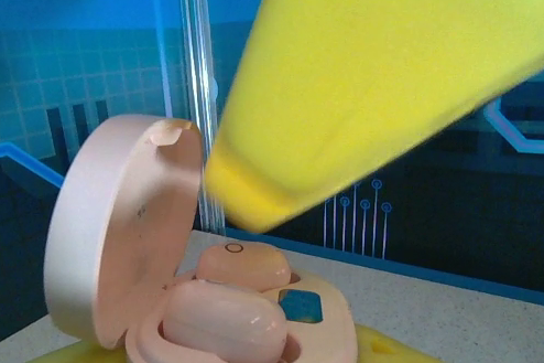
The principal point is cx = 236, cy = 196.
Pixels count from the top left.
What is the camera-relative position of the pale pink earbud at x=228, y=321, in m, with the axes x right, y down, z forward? -0.001, 0.020, 0.068
